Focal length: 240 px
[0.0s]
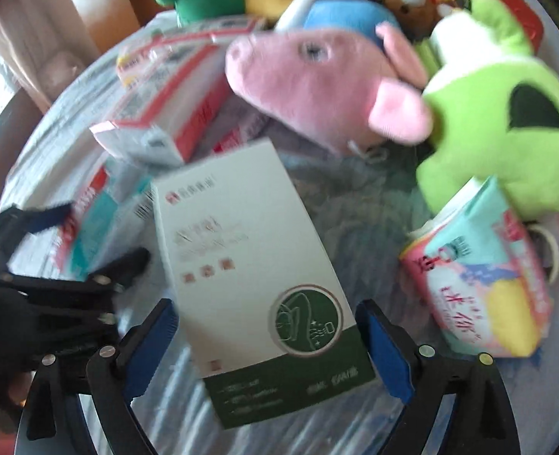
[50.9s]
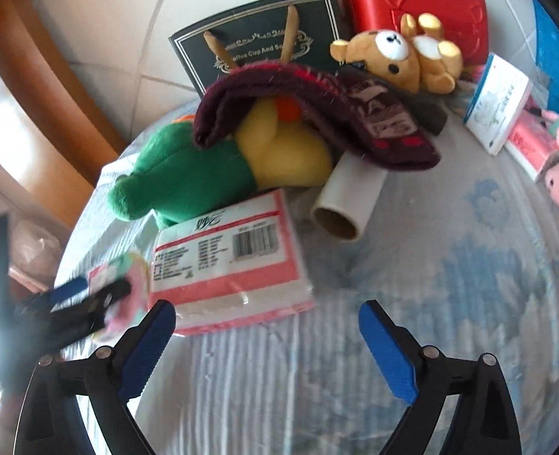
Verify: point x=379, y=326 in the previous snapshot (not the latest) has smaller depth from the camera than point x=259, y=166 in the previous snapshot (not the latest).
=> yes
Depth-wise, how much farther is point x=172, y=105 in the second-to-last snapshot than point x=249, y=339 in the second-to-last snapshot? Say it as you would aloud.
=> forty-nine millimetres
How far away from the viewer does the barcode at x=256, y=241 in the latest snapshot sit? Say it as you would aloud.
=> one hundred fifty-one millimetres
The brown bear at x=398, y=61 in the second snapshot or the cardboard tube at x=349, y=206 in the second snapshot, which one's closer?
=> the cardboard tube
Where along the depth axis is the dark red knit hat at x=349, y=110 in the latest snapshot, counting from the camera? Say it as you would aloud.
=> one hundred thirty-two millimetres
